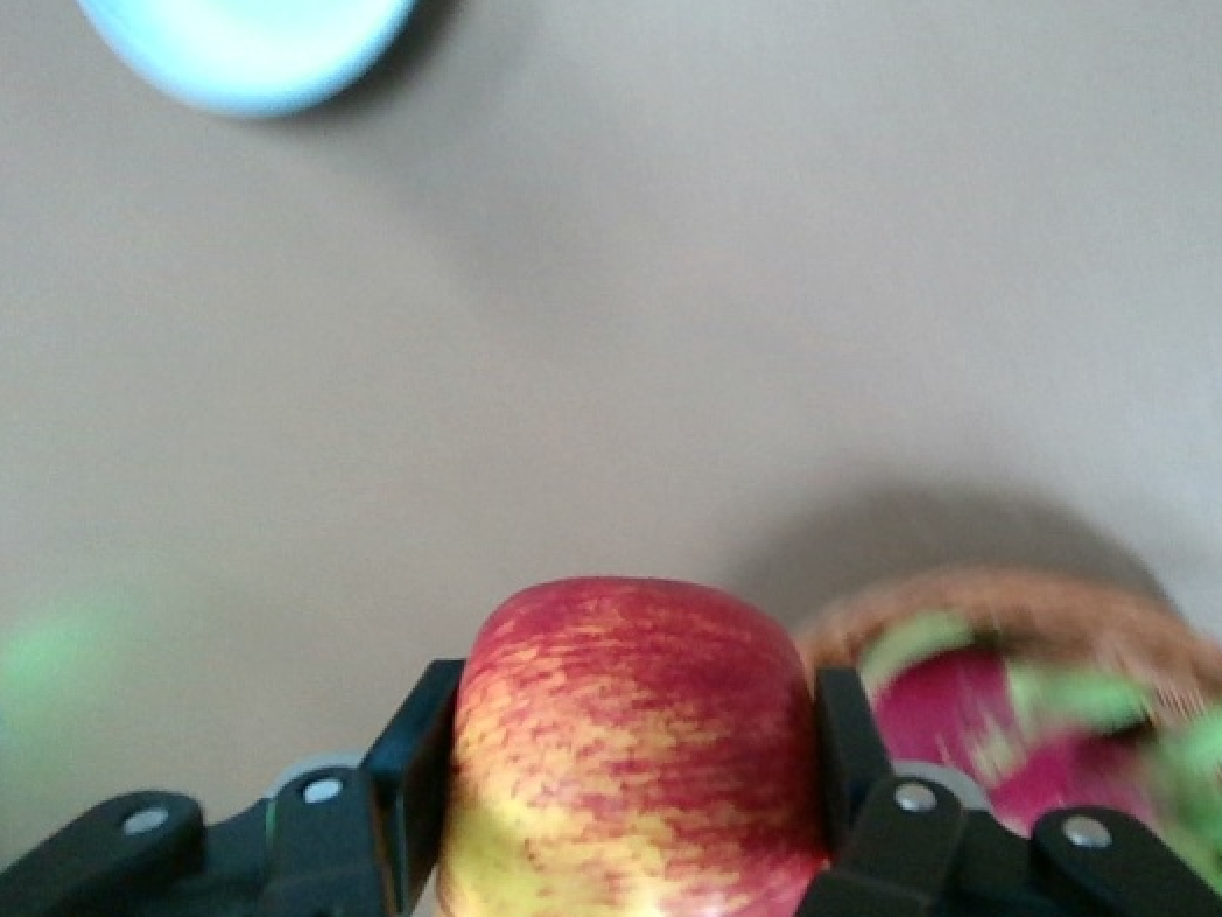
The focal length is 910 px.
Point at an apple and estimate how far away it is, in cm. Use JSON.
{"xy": [637, 803], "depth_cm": 11.6}
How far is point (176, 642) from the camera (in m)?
0.518
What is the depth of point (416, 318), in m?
0.443
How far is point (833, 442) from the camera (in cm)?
41.6
